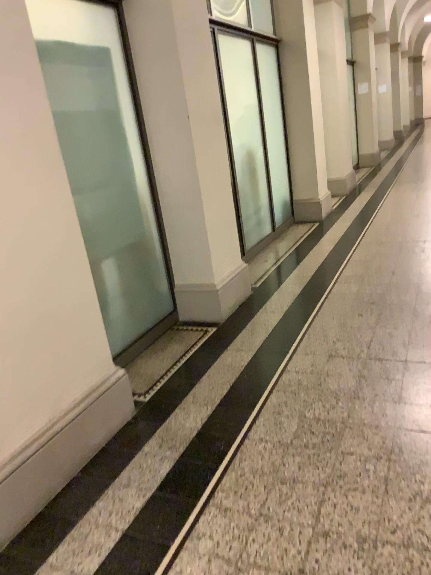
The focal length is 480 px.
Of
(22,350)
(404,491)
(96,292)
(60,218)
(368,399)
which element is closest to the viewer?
(404,491)

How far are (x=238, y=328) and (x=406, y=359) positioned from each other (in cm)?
117

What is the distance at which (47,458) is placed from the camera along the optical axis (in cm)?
192

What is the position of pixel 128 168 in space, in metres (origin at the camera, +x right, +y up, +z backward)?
(-0.57, 0.74, -3.14)

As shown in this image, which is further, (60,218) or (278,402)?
(278,402)

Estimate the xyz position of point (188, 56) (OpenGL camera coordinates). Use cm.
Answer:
(-17, 145, -308)

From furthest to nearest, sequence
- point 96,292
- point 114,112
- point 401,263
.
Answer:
point 401,263
point 114,112
point 96,292

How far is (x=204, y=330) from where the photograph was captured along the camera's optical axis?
11.2 feet

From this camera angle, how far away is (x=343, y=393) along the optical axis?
7.72ft

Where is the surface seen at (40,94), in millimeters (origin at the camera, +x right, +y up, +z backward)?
(-704, 755, -1931)

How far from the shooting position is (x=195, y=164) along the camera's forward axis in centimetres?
316

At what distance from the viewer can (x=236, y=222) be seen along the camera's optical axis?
13.7 ft

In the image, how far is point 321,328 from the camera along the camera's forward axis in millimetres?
3131

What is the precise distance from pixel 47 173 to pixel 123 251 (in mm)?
1126

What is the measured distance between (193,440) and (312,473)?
0.57 metres

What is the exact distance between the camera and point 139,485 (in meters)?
1.93

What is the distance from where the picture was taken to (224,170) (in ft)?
11.8

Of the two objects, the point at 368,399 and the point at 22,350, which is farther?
the point at 368,399

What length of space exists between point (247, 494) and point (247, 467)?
0.15 m

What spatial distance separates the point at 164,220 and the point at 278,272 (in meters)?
1.39

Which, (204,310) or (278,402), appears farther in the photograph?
(204,310)

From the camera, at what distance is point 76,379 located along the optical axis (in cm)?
214

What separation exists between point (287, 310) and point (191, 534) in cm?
203
